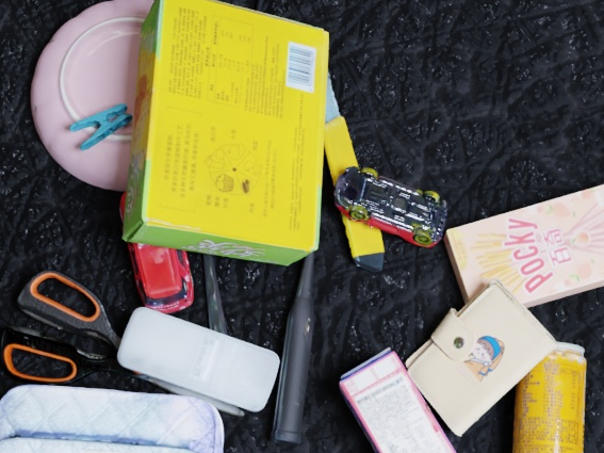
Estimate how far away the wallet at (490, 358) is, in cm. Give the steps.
Opposite edges: (427, 402), (527, 308)
True size ≈ 11.6 cm
Apparent size = sqrt((527 - 427)^2 + (402 - 308)^2) = 137 px
Focal length ≈ 980 px
Depth = focal length * true size / apparent size = 980 * 11.6 / 137 = 83.0 cm
